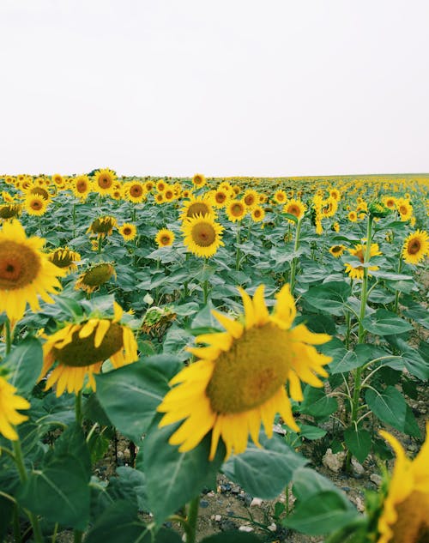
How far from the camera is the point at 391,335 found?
8.95 feet

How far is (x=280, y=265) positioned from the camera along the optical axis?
4.04 metres

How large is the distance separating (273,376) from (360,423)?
8.26ft

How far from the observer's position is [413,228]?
7.52m

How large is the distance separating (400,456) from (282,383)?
12.4 inches

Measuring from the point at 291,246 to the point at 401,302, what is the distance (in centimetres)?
112

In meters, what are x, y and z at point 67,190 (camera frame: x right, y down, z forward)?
(-3.46, -1.92, 9.32)

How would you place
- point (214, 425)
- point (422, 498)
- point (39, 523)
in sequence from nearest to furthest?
point (422, 498), point (214, 425), point (39, 523)

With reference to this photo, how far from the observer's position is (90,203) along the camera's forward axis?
281 inches

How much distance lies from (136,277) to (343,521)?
13.9 feet

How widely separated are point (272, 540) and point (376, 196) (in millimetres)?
16325

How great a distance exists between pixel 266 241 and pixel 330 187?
1254 centimetres

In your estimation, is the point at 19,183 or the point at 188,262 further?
the point at 19,183

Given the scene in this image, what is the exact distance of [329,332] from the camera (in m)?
2.62

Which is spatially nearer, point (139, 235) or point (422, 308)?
point (422, 308)

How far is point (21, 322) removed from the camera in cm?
176

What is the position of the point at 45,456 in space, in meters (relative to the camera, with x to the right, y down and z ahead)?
(-0.47, 0.52, 1.10)

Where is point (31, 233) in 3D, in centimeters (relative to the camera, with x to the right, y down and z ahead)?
(-281, -58, 608)

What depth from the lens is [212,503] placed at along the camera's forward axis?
2.32 meters

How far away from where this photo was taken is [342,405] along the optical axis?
3.44 m

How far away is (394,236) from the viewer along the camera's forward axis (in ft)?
19.5

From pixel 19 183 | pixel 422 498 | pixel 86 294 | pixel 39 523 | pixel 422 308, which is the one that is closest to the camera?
pixel 422 498

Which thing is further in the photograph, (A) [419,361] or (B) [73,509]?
(A) [419,361]
